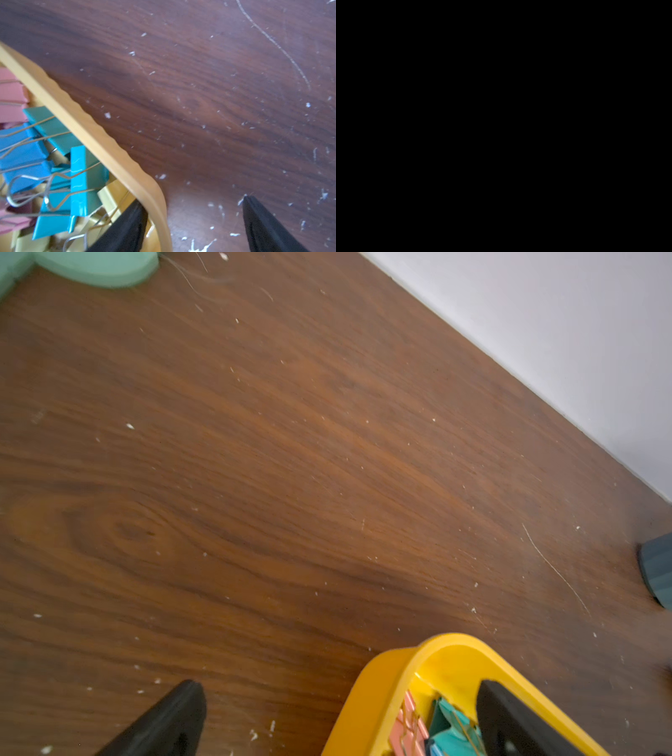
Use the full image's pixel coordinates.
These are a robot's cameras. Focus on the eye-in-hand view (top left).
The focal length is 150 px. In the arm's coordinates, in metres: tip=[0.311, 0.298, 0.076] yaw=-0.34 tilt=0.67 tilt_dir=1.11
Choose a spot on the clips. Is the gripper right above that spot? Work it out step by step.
Clips: pixel (22, 148)
Where the gripper would land: (184, 186)
Error right in the image ≈ -0.136 m
Error up in the image ≈ 0.035 m
Image right, in the arm's axes = (cos(yaw), sin(yaw)) = (cos(-0.34), sin(-0.34)) = (0.943, -0.333)
Image up, in the arm's axes = (-sin(yaw), cos(yaw)) = (0.333, 0.943)
Move = error right × image right + error up × image up = -0.136 × (0.943, -0.333) + 0.035 × (0.333, 0.943) = (-0.117, 0.078) m
Goal = tip + move = (0.311, 0.298) + (-0.117, 0.078) = (0.194, 0.376) m
Distance to move = √((-0.117)² + 0.078²) = 0.141 m
Lined up (within 0.02 m)? 0.141 ≥ 0.02, so no
